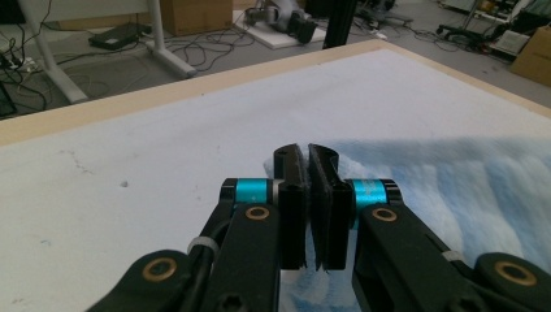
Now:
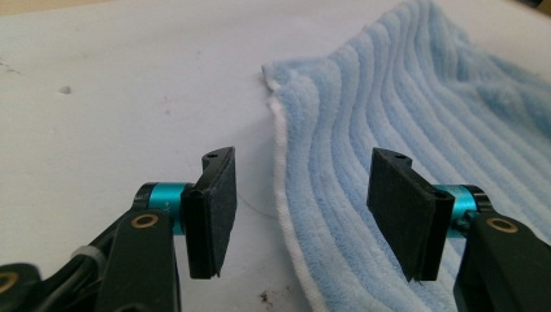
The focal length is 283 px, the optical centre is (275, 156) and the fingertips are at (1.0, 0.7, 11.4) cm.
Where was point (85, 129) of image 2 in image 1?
[140, 215]
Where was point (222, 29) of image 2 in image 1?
[235, 125]
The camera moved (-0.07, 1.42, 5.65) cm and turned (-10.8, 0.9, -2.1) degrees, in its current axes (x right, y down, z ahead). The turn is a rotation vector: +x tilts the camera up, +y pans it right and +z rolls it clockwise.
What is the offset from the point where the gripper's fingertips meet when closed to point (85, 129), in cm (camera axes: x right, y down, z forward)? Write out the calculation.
In image 1: (140, 215)
Lens distortion: small
Without the rotation = (140, 215) rotated by (10.8, -0.9, 2.1) degrees = (136, 156)
Parallax in x = 136 - 85 = 51 px
Pixels from centre = 136 - 275 = -139 px
Depth = (focal length * move right - pixels from centre * move ahead) / parallax = (283 * (-0.07) - (-139) * 5.65) / 51 = (-19.81 - (-785.35)) / 51 = 765.54 / 51 = 15.0 cm
Right of the camera = (x - centre x) * depth / focal length = (85 - 275) * 15.0 / 283 = -10.1 cm
Down from the camera = (y - centre y) * depth / focal length = (129 - 156) * 15.0 / 283 = -1.4 cm
From the fingertips = (right, down, depth) - fingertips = (-10.1, -1.4, 15.0) - (1.0, 0.7, 11.4) = (-11.1, -2.1, 3.6) cm
Between the fingers? no
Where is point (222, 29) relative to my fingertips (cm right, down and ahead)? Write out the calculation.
In image 1: (235, 125)
Lens distortion: small
Without the rotation = (235, 125) rotated by (10.8, -0.9, 2.1) degrees = (231, 67)
Parallax in y = 67 - 29 = 38 px
Pixels from centre = 67 - 156 = -89 px
Depth = (focal length * move down - pixels from centre * move ahead) / parallax = (283 * 1.42 - (-89) * 5.65) / 38 = (401.86 - (-502.85)) / 38 = 904.71 / 38 = 23.8 cm
Right of the camera = (x - centre x) * depth / focal length = (222 - 275) * 23.8 / 283 = -4.5 cm
Down from the camera = (y - centre y) * depth / focal length = (29 - 156) * 23.8 / 283 = -10.7 cm
From the fingertips = (right, down, depth) - fingertips = (-4.5, -10.7, 23.8) - (1.0, 0.7, 11.4) = (-5.5, -11.4, 12.4) cm
Between the fingers? no
